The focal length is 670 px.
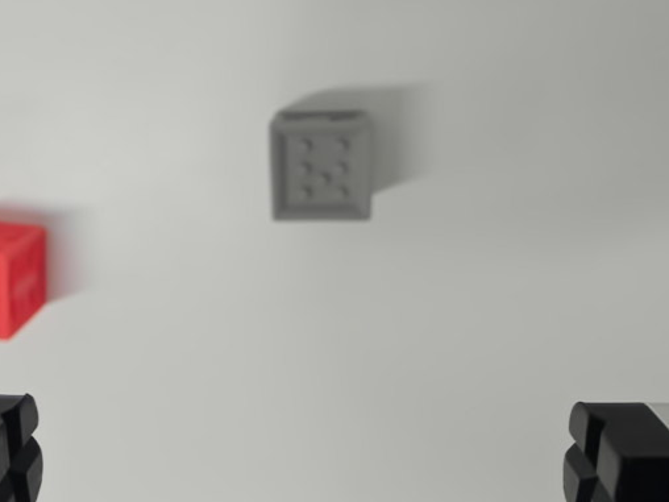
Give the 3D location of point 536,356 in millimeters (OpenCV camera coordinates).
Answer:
(133, 69, 446)

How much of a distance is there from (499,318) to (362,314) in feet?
0.291

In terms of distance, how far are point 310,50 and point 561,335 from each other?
0.242 m

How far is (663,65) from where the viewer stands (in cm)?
39.3

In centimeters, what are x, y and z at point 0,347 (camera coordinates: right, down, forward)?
(-22.1, 6.4, 44.1)

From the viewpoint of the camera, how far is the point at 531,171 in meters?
0.410

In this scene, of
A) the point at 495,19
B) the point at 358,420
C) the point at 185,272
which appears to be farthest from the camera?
the point at 358,420

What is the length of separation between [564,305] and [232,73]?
10.02 inches

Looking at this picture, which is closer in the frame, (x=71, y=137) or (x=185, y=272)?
(x=71, y=137)

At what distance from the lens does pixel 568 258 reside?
0.426m

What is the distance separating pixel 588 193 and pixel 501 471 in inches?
7.89

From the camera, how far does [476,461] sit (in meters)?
0.469

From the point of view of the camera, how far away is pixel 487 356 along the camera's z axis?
0.445 metres

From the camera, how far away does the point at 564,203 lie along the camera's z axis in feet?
1.365

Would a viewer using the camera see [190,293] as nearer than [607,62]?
No

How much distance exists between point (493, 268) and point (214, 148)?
19.1 cm

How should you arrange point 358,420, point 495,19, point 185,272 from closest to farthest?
point 495,19, point 185,272, point 358,420

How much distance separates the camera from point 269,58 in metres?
0.389

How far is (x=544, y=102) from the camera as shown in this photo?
398 millimetres

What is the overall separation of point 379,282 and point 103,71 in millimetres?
212

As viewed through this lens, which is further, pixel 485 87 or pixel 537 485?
pixel 537 485

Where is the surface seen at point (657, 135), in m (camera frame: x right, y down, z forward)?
(0.193, -0.069, 0.405)

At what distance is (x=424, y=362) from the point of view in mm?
446
